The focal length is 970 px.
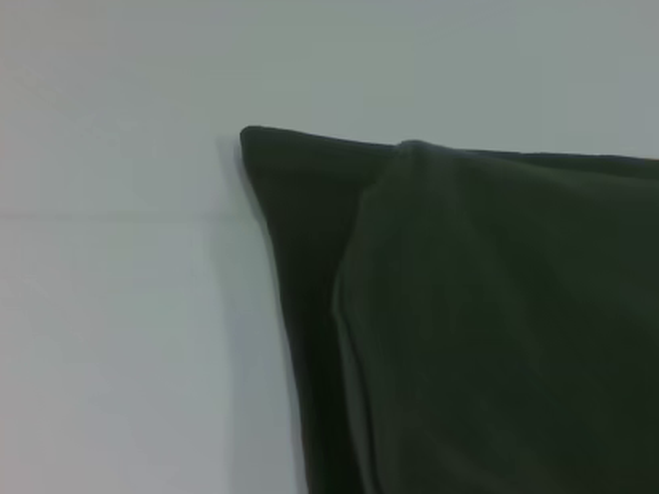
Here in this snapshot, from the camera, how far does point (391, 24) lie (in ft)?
1.345

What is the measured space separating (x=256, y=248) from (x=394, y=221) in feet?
0.154

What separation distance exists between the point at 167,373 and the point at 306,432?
0.129ft

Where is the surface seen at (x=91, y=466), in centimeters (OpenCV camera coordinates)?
(-5.6, 5.2, 22.9)

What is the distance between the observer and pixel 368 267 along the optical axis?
29.5 centimetres

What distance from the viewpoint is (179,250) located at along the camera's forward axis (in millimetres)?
287

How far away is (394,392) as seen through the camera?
26.4 cm

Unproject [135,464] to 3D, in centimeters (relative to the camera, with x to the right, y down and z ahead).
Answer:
(-4.6, 5.2, 23.1)

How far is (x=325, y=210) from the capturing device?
31.3 centimetres

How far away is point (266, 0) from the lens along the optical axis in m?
0.404

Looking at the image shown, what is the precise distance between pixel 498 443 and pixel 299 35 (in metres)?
0.194

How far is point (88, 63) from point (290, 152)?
8.2cm

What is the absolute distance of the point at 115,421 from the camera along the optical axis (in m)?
0.239

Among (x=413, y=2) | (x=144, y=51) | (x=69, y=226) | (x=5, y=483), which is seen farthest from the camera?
(x=413, y=2)

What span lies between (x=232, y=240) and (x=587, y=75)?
19.1 cm

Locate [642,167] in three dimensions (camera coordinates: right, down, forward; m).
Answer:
(0.115, -0.030, 0.366)

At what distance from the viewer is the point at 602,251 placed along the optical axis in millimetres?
324

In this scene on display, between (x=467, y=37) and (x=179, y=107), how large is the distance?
13.9cm

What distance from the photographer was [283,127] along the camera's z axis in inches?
13.45

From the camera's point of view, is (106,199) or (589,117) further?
(589,117)

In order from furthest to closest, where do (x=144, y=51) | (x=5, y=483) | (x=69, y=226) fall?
1. (x=144, y=51)
2. (x=69, y=226)
3. (x=5, y=483)

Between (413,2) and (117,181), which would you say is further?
(413,2)

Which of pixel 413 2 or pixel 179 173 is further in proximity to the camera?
pixel 413 2
